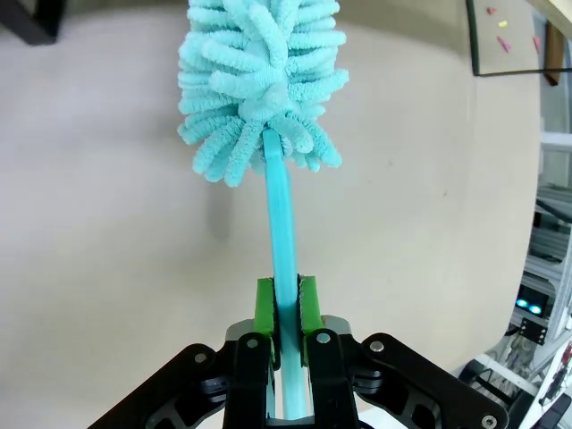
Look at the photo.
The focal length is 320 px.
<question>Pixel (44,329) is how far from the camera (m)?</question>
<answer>About 0.196 metres from the camera.</answer>
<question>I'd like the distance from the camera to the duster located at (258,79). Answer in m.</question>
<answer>The camera is 0.109 metres from the duster located at (258,79).</answer>
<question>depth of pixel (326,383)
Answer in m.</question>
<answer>The depth is 0.084 metres.</answer>
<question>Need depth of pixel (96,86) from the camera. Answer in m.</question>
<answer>It's roughly 0.178 metres from the lens.</answer>
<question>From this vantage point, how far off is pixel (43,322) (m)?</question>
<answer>That's 0.195 metres.</answer>
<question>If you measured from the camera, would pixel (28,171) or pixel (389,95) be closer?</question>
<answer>That's pixel (28,171).</answer>
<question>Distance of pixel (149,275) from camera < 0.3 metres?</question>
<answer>yes</answer>
